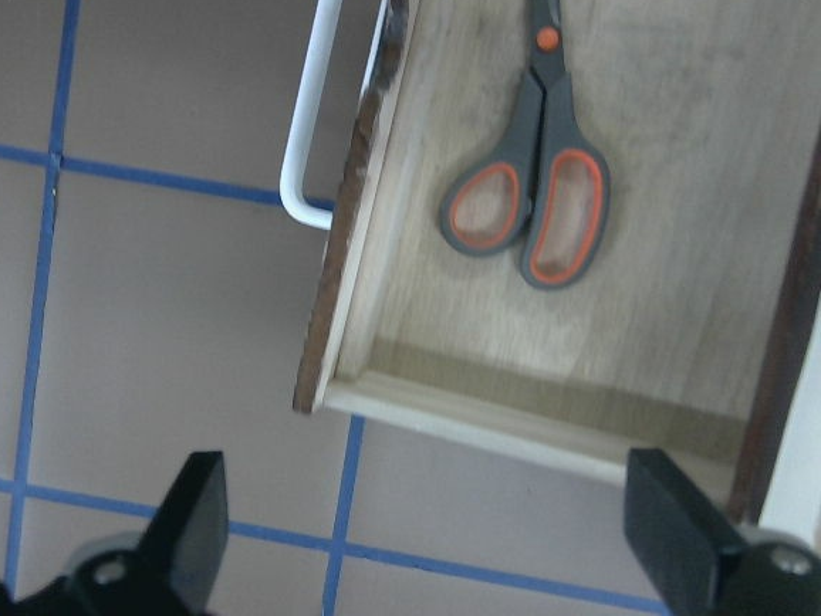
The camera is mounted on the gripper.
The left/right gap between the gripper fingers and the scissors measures 66 mm to the right.
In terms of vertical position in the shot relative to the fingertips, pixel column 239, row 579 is further down.
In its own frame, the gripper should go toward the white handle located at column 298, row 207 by 45 mm to the left and 74 mm up.
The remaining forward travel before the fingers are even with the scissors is 151 mm.
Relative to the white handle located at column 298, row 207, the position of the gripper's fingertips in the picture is lower.
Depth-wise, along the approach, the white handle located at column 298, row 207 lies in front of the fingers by 147 mm.
